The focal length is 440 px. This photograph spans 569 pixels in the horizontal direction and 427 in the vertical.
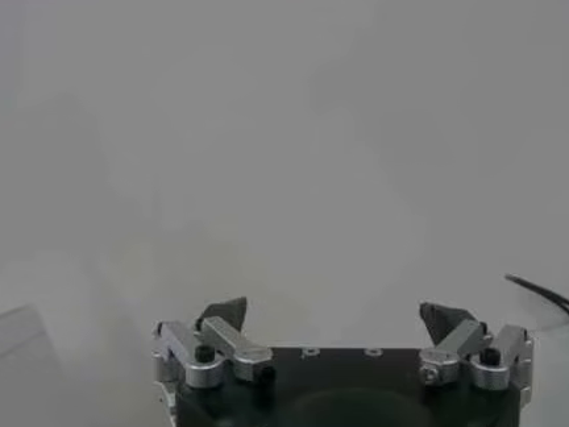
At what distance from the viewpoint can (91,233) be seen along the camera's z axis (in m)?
0.71

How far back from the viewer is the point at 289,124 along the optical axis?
0.65m

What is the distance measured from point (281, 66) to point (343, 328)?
41.6cm

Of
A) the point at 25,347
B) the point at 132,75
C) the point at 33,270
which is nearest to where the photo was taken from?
the point at 25,347

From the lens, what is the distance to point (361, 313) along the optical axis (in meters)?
0.68

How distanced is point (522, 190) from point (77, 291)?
72.4cm

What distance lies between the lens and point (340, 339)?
69.5cm

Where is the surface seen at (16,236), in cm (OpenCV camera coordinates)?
(-43.6, 3.7, 73.1)

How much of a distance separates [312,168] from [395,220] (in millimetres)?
150

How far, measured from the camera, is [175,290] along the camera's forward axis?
2.338 ft

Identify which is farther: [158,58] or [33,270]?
[33,270]

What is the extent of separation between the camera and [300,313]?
69.5 centimetres

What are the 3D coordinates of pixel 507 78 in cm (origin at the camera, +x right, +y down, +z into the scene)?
(32.6, -19.7, 61.2)

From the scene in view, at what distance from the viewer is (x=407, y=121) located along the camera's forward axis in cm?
63.5

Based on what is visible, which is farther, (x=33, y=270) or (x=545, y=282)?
(x=33, y=270)

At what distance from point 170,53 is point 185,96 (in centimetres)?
6.7

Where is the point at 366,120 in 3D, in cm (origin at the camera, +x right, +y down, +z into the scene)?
(12.3, -13.8, 64.1)

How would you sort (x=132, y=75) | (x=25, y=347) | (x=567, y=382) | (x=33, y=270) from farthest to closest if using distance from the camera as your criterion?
(x=33, y=270)
(x=132, y=75)
(x=25, y=347)
(x=567, y=382)

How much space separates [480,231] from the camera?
0.65 meters

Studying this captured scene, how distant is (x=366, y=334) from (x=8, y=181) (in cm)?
62.4

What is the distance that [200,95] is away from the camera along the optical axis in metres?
0.66

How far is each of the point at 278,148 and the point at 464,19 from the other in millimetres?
328

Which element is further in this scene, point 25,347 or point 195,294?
point 195,294
